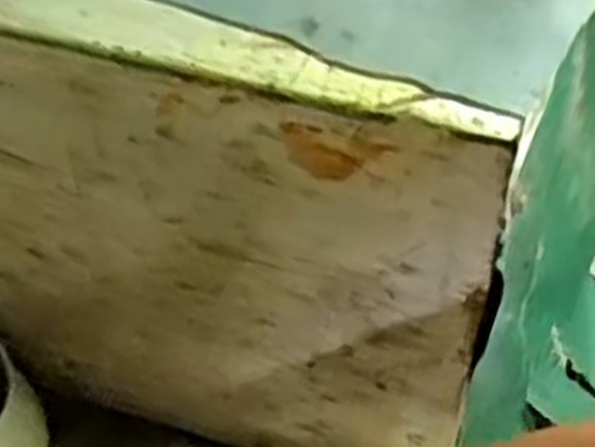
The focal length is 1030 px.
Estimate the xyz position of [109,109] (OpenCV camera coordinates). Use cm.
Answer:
(-8.4, -5.1, 45.9)

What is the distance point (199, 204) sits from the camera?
1.592ft

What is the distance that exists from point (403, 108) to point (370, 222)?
68mm

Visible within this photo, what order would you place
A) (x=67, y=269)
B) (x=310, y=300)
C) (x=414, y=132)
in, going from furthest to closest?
(x=67, y=269) → (x=310, y=300) → (x=414, y=132)

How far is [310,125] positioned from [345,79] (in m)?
0.023

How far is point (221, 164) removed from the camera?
1.506ft

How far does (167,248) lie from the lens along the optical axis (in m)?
0.523

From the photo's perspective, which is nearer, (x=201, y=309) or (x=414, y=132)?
(x=414, y=132)

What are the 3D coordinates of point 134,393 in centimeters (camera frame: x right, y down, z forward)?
(-10.7, 11.2, 67.4)

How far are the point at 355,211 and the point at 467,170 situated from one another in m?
0.060

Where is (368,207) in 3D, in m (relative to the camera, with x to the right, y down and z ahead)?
(0.031, -0.007, 0.449)

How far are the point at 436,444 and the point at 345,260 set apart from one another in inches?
6.52

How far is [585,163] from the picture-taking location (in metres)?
0.650

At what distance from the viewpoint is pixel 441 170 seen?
16.48 inches

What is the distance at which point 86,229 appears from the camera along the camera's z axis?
537mm

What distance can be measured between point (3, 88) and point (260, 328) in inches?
7.20

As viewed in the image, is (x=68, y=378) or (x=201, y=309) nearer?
(x=201, y=309)

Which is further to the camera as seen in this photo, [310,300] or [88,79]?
[310,300]

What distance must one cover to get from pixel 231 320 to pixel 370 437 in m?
0.122

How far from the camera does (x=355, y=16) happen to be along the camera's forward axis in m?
0.442

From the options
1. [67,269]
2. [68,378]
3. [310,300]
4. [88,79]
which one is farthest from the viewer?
[68,378]

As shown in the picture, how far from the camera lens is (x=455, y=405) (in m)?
0.550

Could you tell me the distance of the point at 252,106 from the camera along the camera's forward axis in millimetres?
426
